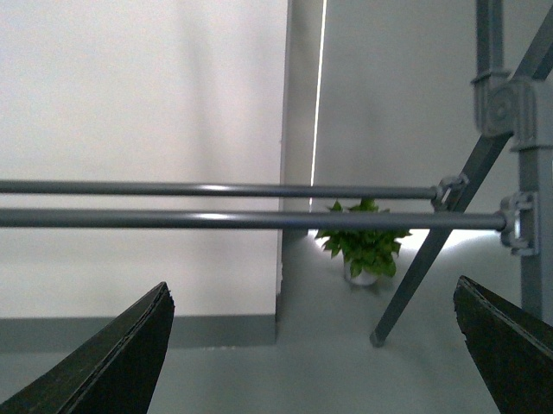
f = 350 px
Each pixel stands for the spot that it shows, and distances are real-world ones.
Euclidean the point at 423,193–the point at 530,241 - 20 centimeters
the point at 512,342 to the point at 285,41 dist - 77 centimeters
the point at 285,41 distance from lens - 74 centimeters
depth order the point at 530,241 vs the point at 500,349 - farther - the point at 530,241
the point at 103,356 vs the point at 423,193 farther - the point at 423,193
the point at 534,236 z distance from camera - 48 centimeters
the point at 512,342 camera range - 8 centimeters
